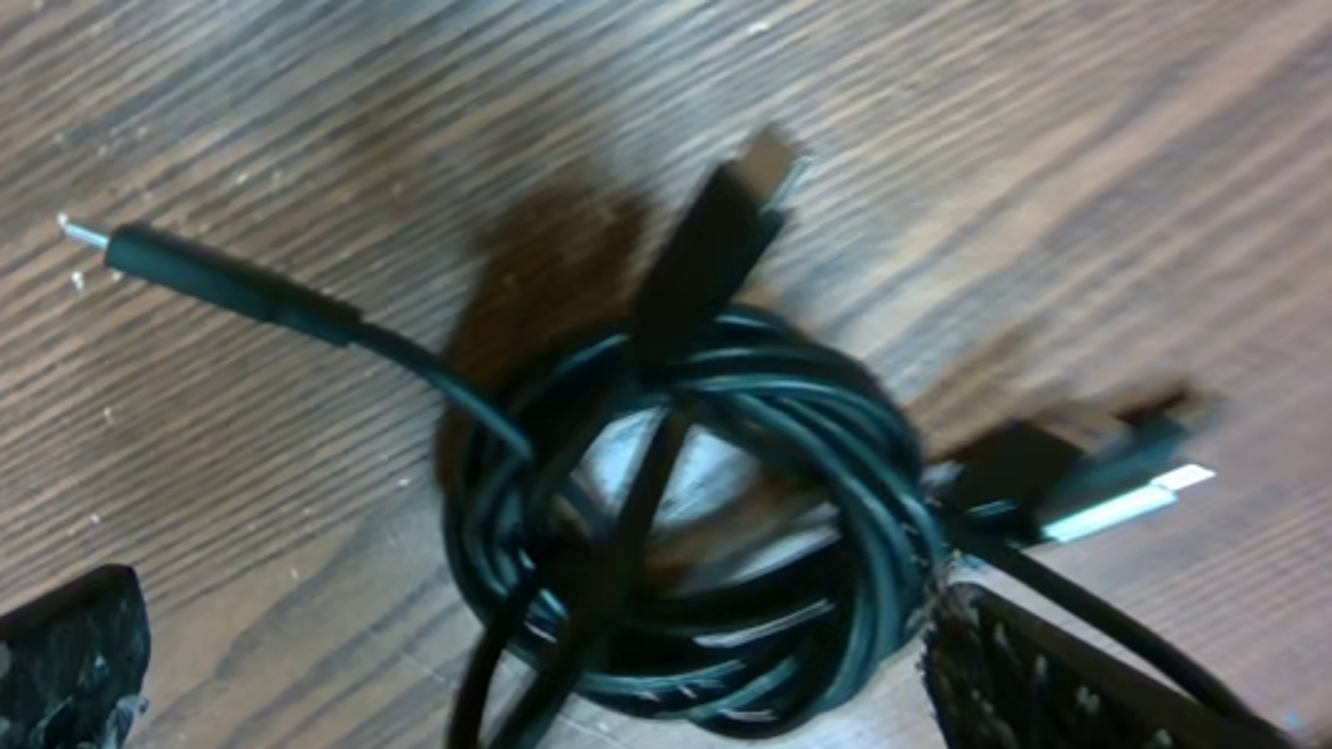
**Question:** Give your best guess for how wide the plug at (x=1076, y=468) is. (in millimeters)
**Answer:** The breadth of the plug at (x=1076, y=468) is about 26 mm.

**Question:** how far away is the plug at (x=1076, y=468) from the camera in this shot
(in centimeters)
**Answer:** The distance from the camera to the plug at (x=1076, y=468) is 16.7 cm.

